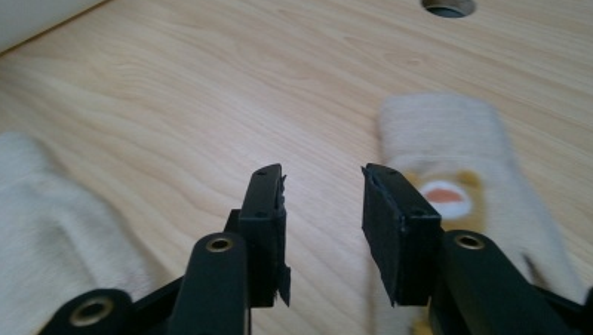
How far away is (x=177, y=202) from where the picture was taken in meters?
0.191

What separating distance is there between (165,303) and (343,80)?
8.37 inches

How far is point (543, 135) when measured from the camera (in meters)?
0.209

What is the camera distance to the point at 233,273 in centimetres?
6.2

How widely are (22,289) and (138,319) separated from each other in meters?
0.128

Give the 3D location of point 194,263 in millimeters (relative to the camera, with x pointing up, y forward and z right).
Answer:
(-19, 64, -20)

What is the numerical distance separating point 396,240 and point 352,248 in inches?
4.02

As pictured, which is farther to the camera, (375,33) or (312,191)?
(375,33)

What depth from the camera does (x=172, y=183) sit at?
199 millimetres

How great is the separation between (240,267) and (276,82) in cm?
20.4

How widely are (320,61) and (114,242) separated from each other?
19.4 cm

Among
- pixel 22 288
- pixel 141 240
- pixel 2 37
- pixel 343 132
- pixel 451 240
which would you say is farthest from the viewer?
pixel 2 37

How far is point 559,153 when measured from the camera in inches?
7.88

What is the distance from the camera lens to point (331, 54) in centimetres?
26.6

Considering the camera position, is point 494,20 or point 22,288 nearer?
point 22,288

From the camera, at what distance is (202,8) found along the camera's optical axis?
0.315m

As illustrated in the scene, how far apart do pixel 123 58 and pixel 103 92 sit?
4.2 centimetres

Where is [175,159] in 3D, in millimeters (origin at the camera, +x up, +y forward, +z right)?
(5, 209, -78)

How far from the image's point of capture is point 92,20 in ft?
1.020

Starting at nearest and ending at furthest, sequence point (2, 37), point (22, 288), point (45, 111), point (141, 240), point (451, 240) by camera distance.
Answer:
point (451, 240) → point (22, 288) → point (141, 240) → point (45, 111) → point (2, 37)

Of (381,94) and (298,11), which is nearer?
(381,94)

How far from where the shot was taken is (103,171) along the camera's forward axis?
20.6cm

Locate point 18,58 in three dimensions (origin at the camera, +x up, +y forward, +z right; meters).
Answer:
(0.095, 0.280, -0.243)
